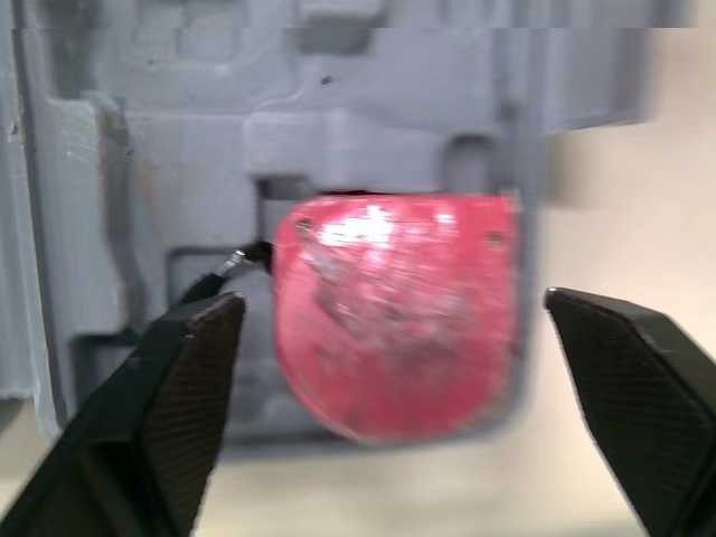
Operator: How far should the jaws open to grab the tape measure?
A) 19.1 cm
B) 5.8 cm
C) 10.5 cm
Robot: B
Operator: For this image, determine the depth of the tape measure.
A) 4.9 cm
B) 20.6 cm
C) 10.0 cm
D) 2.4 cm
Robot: C
